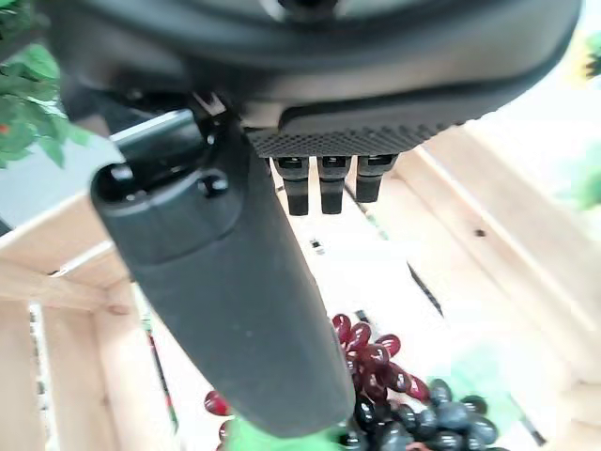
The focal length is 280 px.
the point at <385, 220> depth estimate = 304 millimetres
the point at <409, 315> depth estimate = 274 millimetres
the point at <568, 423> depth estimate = 211 millimetres
